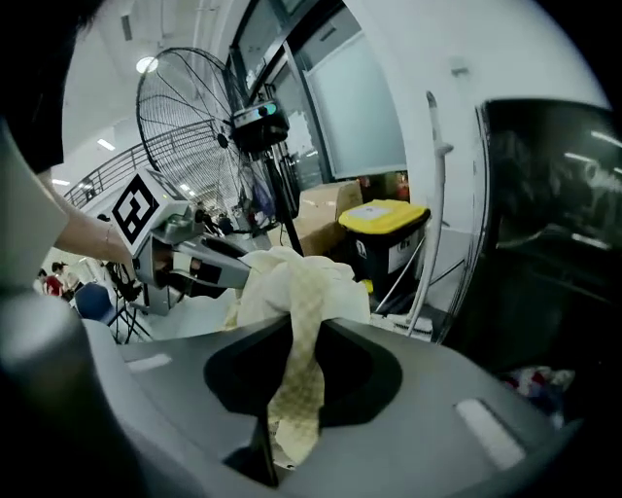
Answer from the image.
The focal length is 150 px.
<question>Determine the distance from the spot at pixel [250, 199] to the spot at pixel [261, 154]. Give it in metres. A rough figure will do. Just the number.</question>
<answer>2.59</answer>
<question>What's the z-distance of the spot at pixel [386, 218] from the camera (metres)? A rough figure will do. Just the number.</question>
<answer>0.64</answer>
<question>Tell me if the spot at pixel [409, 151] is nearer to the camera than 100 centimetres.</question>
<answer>Yep</answer>
